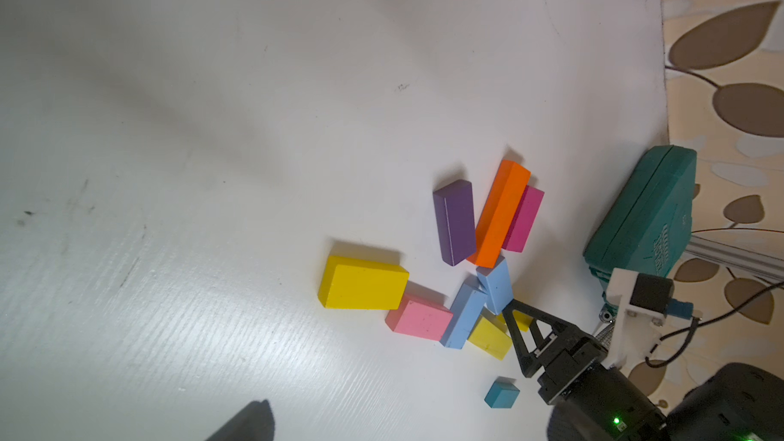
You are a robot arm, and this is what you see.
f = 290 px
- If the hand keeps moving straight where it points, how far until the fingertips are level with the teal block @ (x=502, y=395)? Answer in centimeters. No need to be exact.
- around 20 cm
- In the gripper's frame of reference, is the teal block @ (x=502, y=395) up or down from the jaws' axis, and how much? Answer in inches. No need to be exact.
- down 10 in
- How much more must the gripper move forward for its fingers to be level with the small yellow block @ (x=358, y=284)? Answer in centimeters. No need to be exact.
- around 10 cm
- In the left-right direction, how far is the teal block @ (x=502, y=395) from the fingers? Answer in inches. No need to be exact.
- right 5 in
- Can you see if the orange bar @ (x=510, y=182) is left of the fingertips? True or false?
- false
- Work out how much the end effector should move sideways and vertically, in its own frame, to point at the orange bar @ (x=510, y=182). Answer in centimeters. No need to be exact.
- right 9 cm / up 3 cm
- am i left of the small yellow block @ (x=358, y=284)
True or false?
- false
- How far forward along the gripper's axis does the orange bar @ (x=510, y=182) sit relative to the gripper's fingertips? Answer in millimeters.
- around 184 mm
